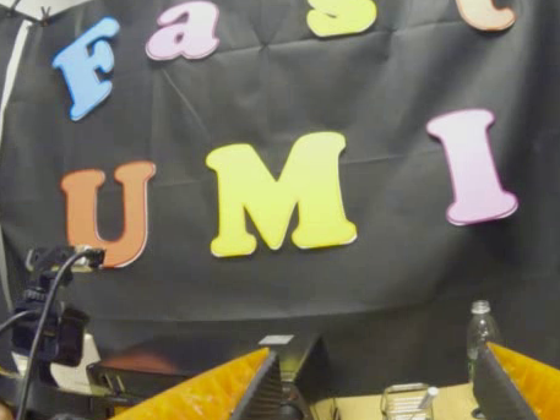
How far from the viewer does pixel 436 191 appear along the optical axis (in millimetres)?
862

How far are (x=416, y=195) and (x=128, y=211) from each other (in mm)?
749

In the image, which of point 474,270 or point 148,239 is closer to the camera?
point 474,270

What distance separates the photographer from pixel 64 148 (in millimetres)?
1090

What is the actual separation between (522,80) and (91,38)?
4.460 feet

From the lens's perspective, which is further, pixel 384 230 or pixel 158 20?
pixel 158 20

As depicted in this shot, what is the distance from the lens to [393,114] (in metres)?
0.925

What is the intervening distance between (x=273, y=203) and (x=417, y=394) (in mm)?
594

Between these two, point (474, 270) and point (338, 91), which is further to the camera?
point (338, 91)

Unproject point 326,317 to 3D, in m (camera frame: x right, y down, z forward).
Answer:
(0.099, 0.283, 0.877)

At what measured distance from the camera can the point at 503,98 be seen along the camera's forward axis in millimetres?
834

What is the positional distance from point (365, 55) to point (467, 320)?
804 millimetres

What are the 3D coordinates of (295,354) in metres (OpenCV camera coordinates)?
(0.016, 0.253, 0.576)

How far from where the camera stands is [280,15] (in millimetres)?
1038

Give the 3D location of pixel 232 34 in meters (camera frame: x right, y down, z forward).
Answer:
(-0.166, -0.575, 1.056)

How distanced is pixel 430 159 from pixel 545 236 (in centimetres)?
35.6

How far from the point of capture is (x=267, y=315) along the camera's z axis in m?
0.913

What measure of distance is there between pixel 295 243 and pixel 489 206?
468mm

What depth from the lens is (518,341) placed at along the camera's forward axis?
2.473 ft

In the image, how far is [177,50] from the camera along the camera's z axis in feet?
3.516

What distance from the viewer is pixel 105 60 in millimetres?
1107
